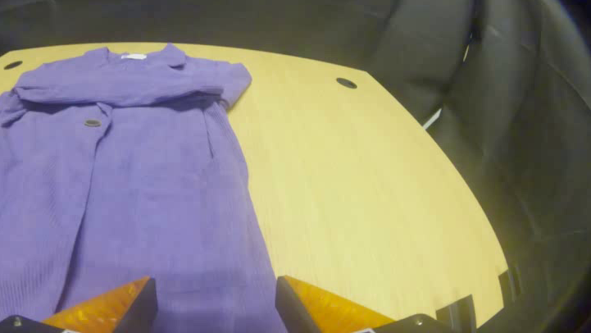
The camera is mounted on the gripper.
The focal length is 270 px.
Operator: Can you tell how far the spot at (216, 246) is from the camera? Answer in a sentence.
Robot: Its depth is about 184 millimeters.
Operator: distance the spot at (21, 141) and the spot at (216, 246)
Tell me briefly.
Robot: 261 millimeters
Operator: Work out whether the spot at (21, 141) or the spot at (70, 61) is the more distant one. Answer in a sentence.
Robot: The farther one is the spot at (70, 61).
Operator: If you measured straight from the spot at (265, 278) to the spot at (317, 248) with a ruler, what would you get? Tell me briefly.
Robot: Just about 66 millimeters.
Operator: Is distance camera to the spot at (44, 186) smaller than 100 millimeters? Reply YES or NO.
Robot: NO.
